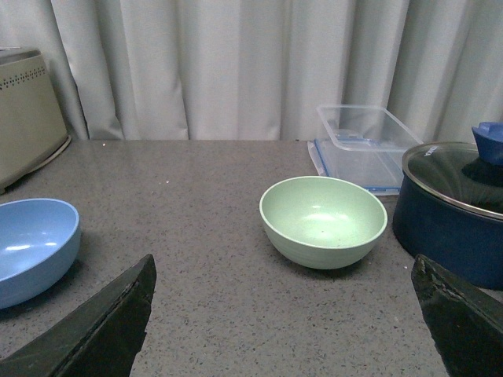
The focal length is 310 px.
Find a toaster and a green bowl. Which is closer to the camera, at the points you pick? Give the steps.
Toaster: at (34, 135), depth ~ 54.1 cm
Green bowl: at (324, 221), depth ~ 39.8 cm
Compare the depths: 39.8 < 54.1
Closer to the camera: green bowl
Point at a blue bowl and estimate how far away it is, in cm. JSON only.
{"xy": [39, 228], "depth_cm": 36.4}
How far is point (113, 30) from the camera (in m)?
0.573
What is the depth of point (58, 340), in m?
0.065
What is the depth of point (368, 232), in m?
0.353
